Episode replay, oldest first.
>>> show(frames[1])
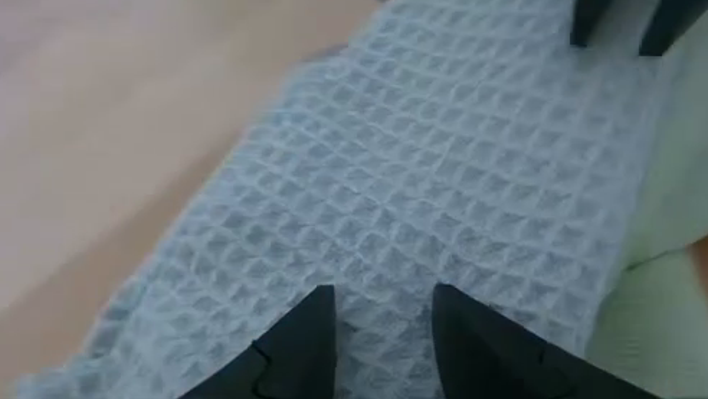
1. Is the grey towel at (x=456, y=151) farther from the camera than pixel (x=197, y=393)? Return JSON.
{"result": true}
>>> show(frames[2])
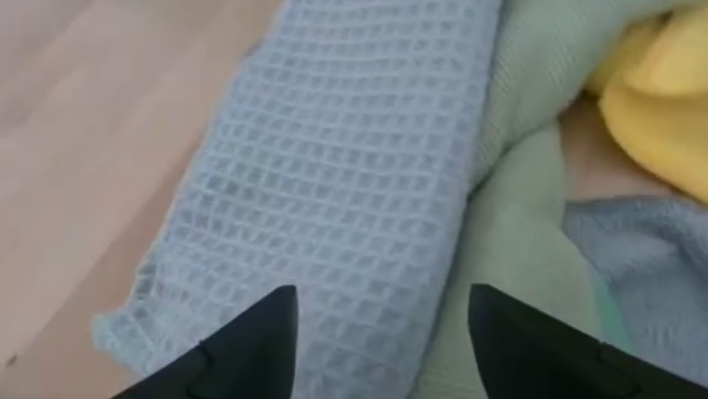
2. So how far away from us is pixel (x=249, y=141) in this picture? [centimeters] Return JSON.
{"result_cm": 17.0}
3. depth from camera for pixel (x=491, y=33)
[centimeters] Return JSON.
{"result_cm": 16.2}
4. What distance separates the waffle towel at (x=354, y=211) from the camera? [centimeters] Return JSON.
{"result_cm": 14.9}
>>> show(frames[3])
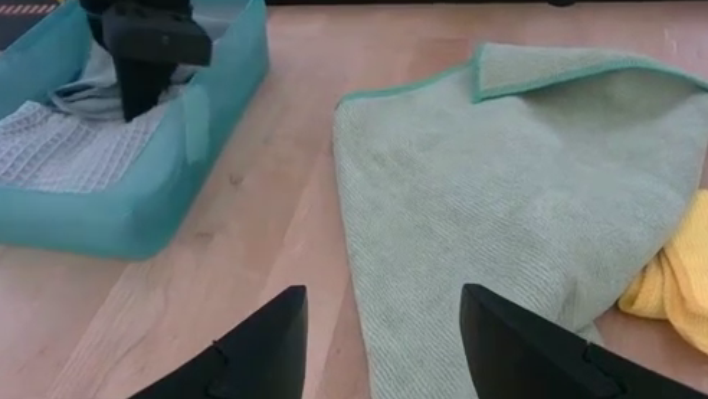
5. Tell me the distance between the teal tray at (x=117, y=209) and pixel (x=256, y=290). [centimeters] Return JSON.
{"result_cm": 8.9}
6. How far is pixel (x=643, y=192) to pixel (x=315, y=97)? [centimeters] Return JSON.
{"result_cm": 24.6}
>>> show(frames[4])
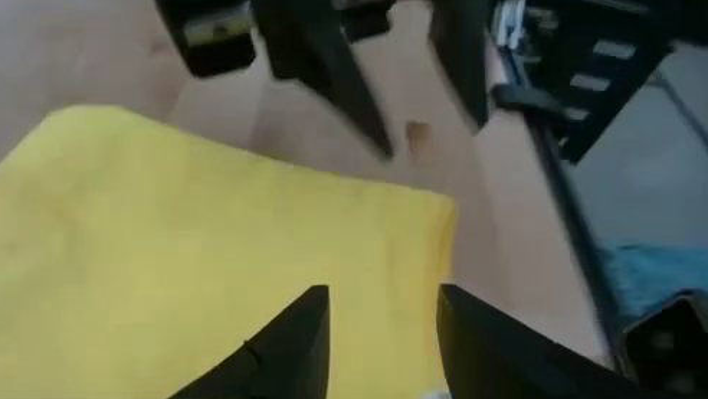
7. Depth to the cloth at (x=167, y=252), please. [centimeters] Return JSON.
{"result_cm": 20.1}
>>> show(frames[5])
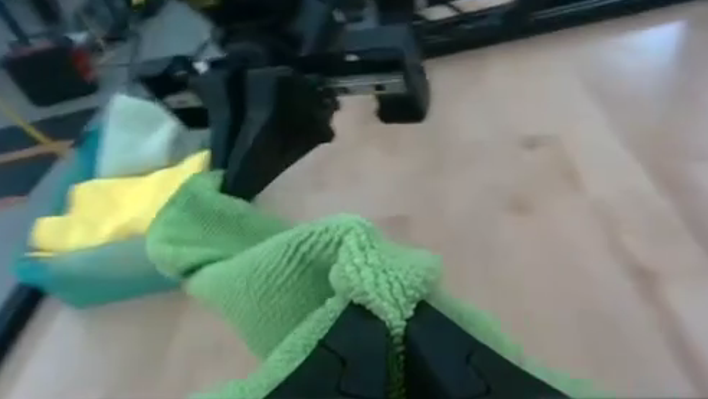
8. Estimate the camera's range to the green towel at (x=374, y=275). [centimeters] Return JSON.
{"result_cm": 9.3}
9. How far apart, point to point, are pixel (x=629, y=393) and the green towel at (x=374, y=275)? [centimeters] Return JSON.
{"result_cm": 22.9}
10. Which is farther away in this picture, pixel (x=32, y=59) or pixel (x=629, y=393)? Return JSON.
{"result": "pixel (x=32, y=59)"}
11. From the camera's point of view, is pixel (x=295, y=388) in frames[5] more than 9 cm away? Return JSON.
{"result": false}
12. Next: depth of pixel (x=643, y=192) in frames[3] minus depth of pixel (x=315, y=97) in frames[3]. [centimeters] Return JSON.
{"result_cm": -14.5}
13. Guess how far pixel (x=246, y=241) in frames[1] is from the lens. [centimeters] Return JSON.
{"result_cm": 11.9}
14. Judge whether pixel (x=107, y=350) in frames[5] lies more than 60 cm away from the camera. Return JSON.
{"result": false}
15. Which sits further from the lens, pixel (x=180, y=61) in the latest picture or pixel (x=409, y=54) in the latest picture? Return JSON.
{"result": "pixel (x=180, y=61) in the latest picture"}
